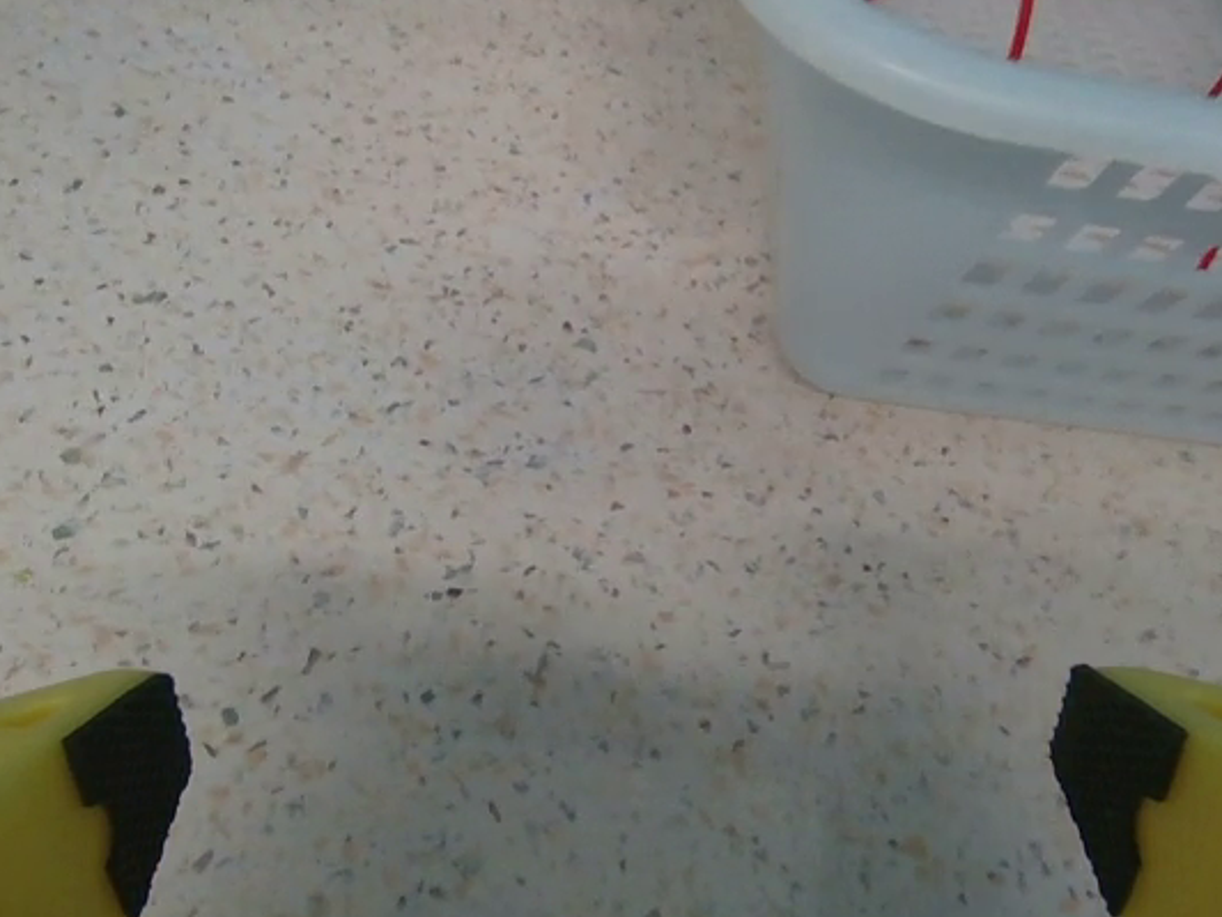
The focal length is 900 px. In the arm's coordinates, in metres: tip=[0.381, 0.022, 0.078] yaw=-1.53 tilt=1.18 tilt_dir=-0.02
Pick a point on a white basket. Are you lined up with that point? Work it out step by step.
White basket: pixel (998, 228)
Going straight down, the gripper lands at: (562, 870)
Gap right in the image ≈ 0.056 m
Gap up in the image ≈ 0.070 m
Image right, in the arm's axes = (cos(yaw), sin(yaw)) = (cos(-1.53), sin(-1.53)) = (0.041, -0.999)
Image up, in the arm's axes = (-sin(yaw), cos(yaw)) = (0.999, 0.041)
Move = gap right * image right + gap up * image up = 0.056 * (0.041, -0.999) + 0.070 * (0.999, 0.041) = (0.072, -0.053) m
New position = tip + move = (0.381, 0.022) + (0.072, -0.053) = (0.453, -0.031) m
Length of the move = sqrt(0.072^2 + (-0.053)^2) = 0.089 m
Lined up (within 0.02 m)? 0.089 >= 0.02, so no
